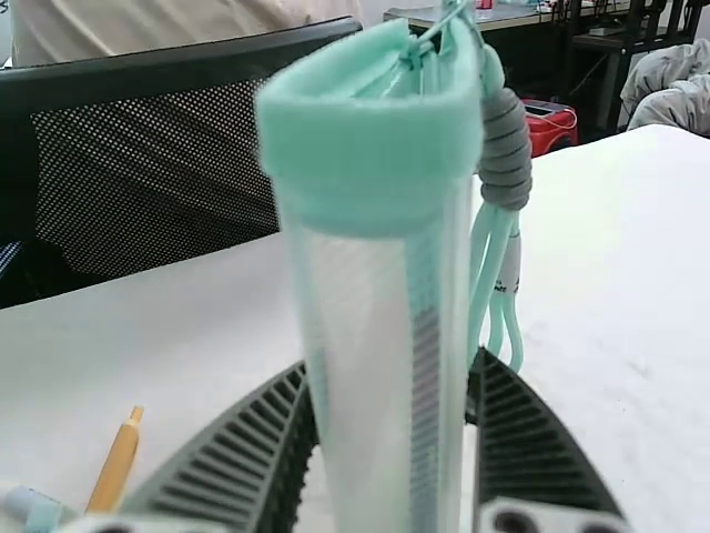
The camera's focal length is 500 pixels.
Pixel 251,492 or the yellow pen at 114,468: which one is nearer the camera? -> Pixel 251,492 is the nearer one.
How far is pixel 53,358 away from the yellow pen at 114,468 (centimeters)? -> 12.6 cm
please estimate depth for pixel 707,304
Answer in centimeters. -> It's 32.8 cm away.
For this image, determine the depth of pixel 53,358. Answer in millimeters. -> I'd estimate 336 mm.
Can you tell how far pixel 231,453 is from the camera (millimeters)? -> 93 mm or so.
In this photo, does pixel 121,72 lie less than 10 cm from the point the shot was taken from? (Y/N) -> N.
